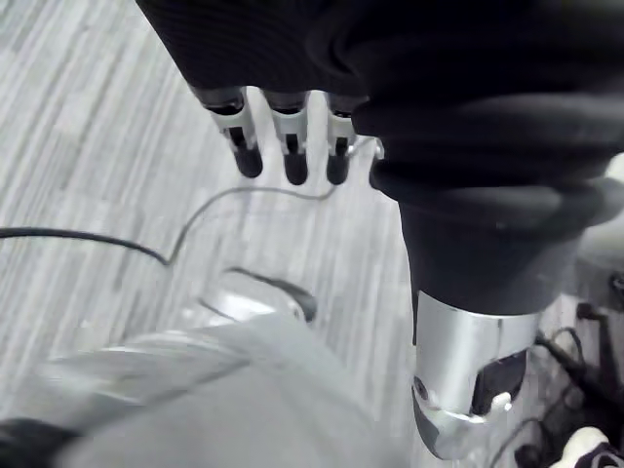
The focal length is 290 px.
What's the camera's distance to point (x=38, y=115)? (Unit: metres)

0.509 m.

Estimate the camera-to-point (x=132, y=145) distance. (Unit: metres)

0.566 m.

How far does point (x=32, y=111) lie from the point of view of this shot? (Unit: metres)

0.506 m.

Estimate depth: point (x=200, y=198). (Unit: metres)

0.607 m.

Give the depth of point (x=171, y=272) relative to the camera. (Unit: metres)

0.565 m.

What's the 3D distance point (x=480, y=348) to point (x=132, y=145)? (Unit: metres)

0.667 m.

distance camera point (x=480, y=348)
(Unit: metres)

0.084 m.

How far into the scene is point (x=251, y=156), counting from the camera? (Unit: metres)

0.164 m.

